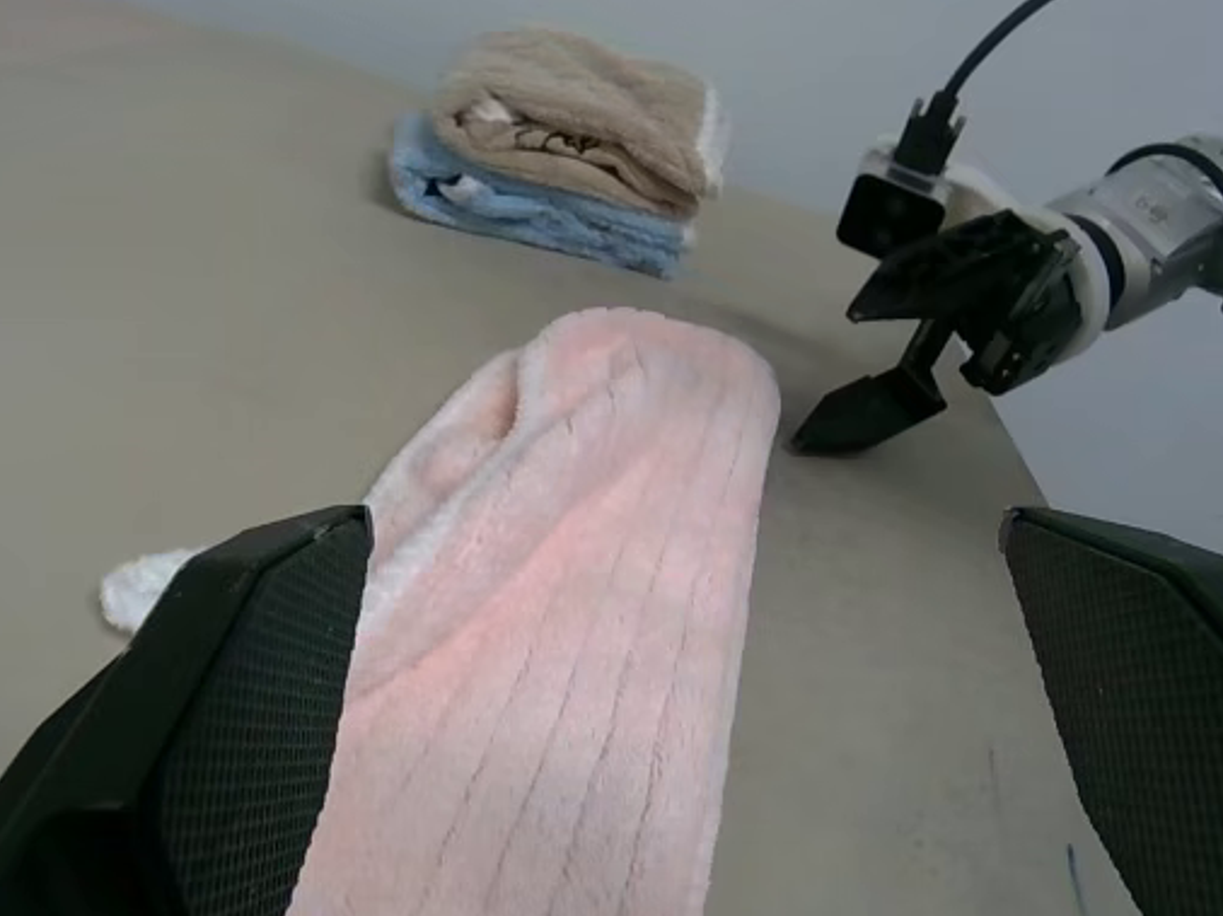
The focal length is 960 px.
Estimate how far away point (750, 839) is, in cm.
20.3
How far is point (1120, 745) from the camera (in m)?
0.08
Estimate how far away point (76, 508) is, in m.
0.23
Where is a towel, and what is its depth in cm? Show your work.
Position in the image: (547, 107)
Endpoints: (447, 82), (726, 151)
Size in the image = sqrt((726 - 447)^2 + (151 - 82)^2) = 287 px
Physical size ≈ 13.6 cm
Distance from the camera = focal length * physical size / size in the image = 960 * 13.6 / 287 = 45.5 cm
